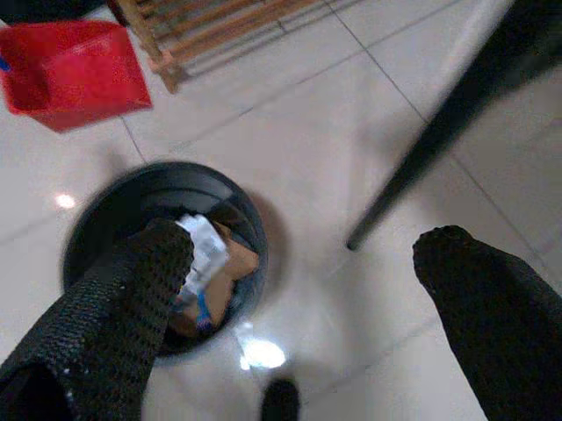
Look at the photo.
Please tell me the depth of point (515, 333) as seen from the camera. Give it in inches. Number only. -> 2.6
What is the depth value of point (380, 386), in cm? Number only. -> 60.8
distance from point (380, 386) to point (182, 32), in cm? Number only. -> 84.1
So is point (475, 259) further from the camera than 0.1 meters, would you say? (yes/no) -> no
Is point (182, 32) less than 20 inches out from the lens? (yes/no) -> no
